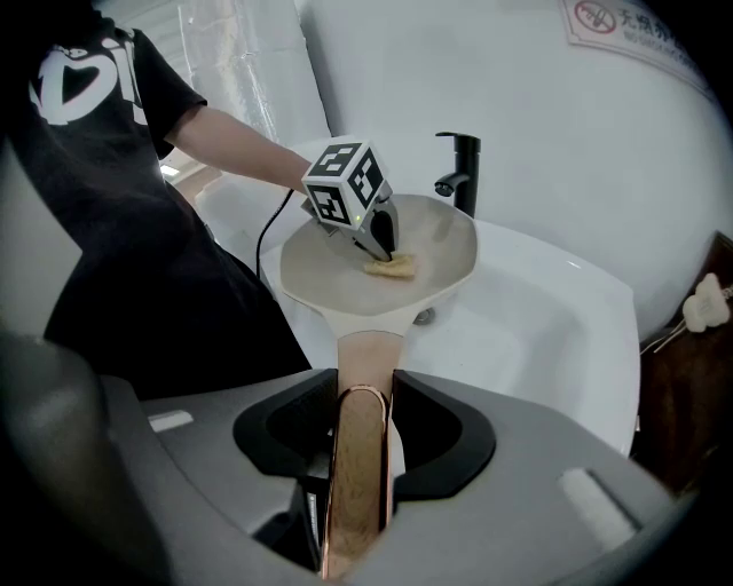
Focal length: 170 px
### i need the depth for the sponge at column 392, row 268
approximately 29.6cm

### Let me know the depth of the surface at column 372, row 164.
approximately 17.5cm

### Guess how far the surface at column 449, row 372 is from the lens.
approximately 17.7cm

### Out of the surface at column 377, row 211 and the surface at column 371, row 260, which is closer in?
the surface at column 377, row 211

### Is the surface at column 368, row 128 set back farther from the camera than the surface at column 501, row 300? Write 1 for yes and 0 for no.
1

